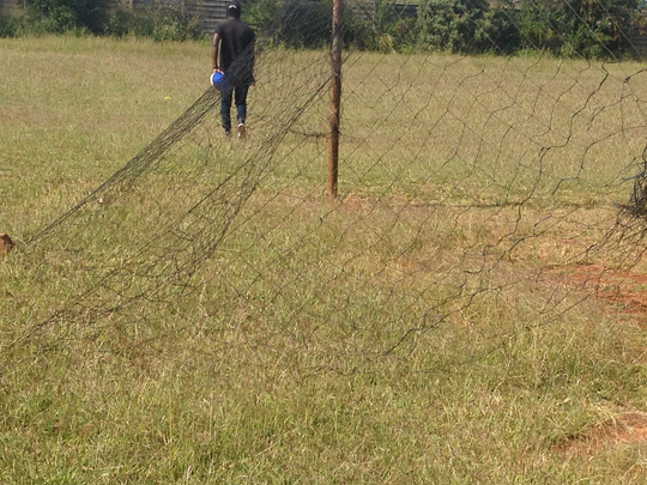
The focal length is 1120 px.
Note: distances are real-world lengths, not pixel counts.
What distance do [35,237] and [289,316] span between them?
2.03 meters

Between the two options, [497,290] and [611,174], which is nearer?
[497,290]

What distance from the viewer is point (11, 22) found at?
98.6 feet

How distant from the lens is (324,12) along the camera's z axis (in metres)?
7.53

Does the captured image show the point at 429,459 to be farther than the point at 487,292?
No

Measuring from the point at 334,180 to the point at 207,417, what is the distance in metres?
4.24

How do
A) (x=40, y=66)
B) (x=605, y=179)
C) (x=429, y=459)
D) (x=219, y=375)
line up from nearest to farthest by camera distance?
(x=429, y=459) → (x=219, y=375) → (x=605, y=179) → (x=40, y=66)

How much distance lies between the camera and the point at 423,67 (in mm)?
7760

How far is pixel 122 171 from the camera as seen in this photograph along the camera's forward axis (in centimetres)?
694

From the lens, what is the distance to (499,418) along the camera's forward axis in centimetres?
402

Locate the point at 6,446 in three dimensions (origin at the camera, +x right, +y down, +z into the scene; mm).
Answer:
(-978, 640, 3801)

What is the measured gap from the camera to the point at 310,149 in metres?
10.7

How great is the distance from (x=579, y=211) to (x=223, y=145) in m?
3.16

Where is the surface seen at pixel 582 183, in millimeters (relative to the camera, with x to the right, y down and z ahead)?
(2127, -482, 9085)

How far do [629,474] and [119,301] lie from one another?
8.83 feet

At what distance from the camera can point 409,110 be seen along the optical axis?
1257 centimetres

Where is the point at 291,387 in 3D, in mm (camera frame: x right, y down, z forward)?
(-110, 540, 4299)

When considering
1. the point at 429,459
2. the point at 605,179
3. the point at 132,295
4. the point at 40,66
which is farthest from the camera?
the point at 40,66

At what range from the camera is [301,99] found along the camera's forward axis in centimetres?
755

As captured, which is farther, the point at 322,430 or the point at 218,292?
the point at 218,292

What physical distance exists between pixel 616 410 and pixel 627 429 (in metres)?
0.19

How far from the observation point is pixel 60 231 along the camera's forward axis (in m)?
6.86

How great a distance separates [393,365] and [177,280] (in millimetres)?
1447
